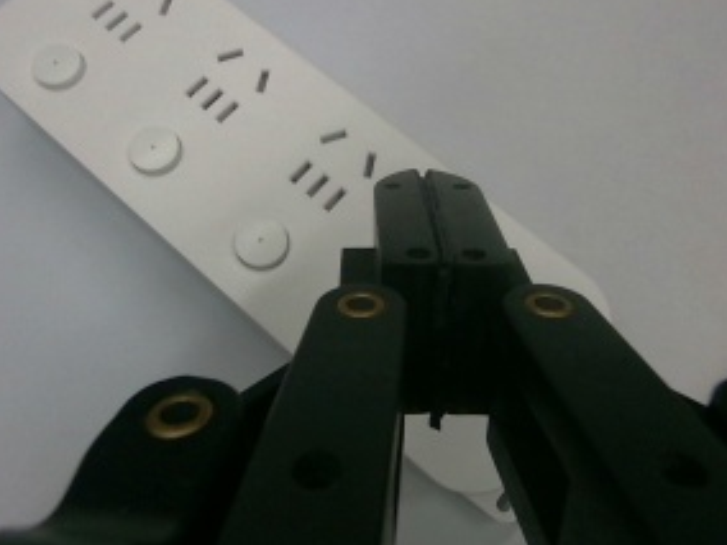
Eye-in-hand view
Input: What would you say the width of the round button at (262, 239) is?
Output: 15 millimeters.
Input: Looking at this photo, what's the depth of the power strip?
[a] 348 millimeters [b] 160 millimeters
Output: b
